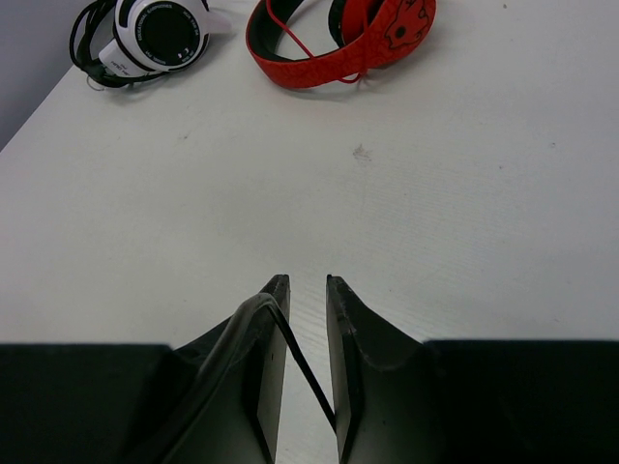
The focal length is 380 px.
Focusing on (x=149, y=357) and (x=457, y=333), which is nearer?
(x=149, y=357)

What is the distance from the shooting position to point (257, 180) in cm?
34.3

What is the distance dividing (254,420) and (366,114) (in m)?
0.302

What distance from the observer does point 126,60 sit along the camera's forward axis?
424 mm

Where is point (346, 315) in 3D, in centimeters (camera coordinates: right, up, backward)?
(1.1, -2.2, -9.9)

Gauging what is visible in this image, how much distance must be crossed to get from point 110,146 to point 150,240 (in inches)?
6.17

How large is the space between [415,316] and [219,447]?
20.8 cm

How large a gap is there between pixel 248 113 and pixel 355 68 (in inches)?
4.71

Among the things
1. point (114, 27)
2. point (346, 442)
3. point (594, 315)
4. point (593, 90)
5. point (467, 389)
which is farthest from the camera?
point (114, 27)

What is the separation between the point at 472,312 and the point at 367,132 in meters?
0.172

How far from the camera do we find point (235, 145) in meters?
0.372

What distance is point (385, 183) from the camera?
30.1cm

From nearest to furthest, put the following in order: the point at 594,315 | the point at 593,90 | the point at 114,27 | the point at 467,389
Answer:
1. the point at 467,389
2. the point at 594,315
3. the point at 593,90
4. the point at 114,27

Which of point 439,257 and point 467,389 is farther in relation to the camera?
point 439,257

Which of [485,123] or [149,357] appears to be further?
[485,123]

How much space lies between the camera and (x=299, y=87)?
36.2 cm

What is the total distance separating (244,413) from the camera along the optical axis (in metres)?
0.068

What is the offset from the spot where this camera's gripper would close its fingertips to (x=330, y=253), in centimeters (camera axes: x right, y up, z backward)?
(1.8, 0.3, -13.9)

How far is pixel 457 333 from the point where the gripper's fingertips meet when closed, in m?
0.135

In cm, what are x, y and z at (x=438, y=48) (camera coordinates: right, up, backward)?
(12.2, 16.7, -34.7)

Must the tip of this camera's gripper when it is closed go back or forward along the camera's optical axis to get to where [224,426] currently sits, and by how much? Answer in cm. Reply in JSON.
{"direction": "back", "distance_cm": 9.0}

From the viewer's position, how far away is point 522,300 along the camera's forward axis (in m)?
0.233

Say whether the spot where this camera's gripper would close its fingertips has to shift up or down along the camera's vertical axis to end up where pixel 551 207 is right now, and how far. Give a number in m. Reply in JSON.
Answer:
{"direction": "up", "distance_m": 0.036}

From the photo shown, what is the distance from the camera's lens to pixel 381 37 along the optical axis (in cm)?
30.7

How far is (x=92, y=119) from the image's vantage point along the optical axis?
1.545ft

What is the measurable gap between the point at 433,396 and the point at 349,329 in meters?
0.053

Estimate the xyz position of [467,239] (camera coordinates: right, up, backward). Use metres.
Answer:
(0.111, -0.006, -0.261)
